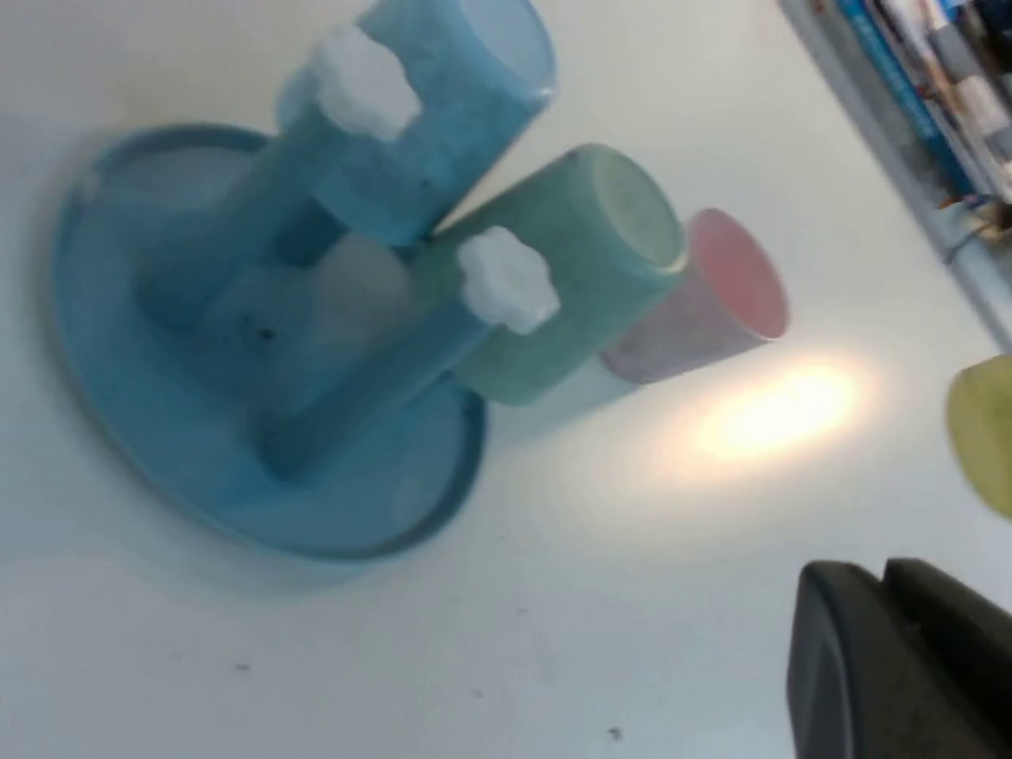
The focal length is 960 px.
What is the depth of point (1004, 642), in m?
0.09
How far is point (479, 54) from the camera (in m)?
0.28
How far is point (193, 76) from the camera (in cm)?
37.1
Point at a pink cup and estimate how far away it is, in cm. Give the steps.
Pixel: (725, 309)
Endpoints: (673, 375), (758, 245)
Size in pixels = √((758 - 673)² + (375 - 245)²) = 155 px
Real size ≈ 7.1 cm
Distance = focal length · real size / size in pixels = 960 · 7.1 / 155 = 44.0 cm
